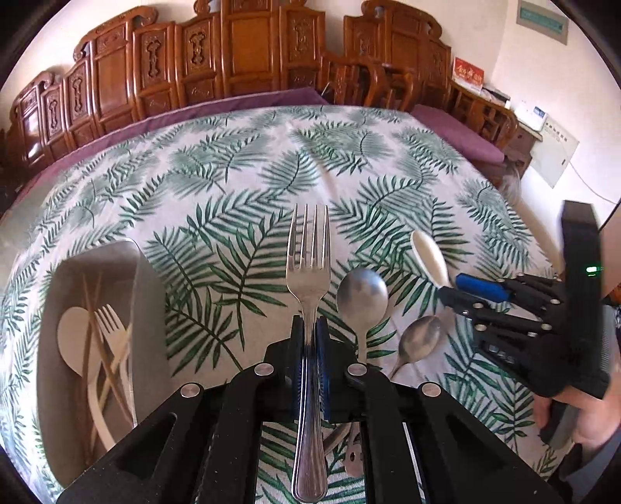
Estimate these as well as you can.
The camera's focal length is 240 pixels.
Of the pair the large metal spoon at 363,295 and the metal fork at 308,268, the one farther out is the large metal spoon.
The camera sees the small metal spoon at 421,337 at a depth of 17 cm.
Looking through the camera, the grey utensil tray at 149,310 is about 14 cm away.
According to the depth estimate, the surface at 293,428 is 13 cm from the camera.
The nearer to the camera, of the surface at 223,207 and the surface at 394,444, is the surface at 394,444.
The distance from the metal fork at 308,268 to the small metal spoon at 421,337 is 11 cm.
